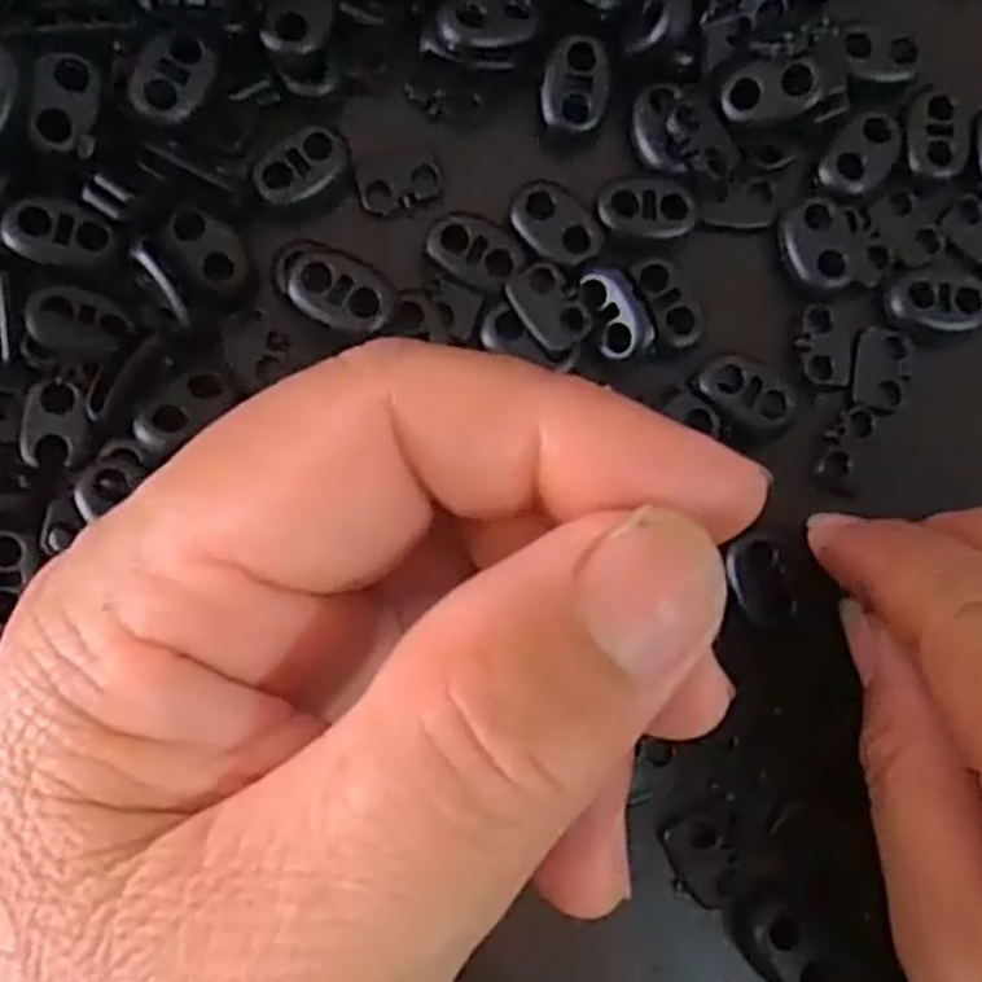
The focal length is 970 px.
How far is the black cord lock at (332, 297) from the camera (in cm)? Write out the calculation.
Opposite edges: (288, 268), (388, 318)
Actual span ~ 2.2 cm
Span in pixels = sqrt((388 - 288)**2 + (318 - 268)**2) = 112 px
Depth = focal length * actual span / span in pixels = 970 * 2.2 / 112 = 19.1 cm
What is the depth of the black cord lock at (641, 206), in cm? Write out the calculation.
Opposite edges: (597, 209), (696, 209)
Actual span ~ 2.0 cm
Span in pixels = 696 - 597 = 99 px
Depth = focal length * actual span / span in pixels = 970 * 2.0 / 99 = 19.6 cm
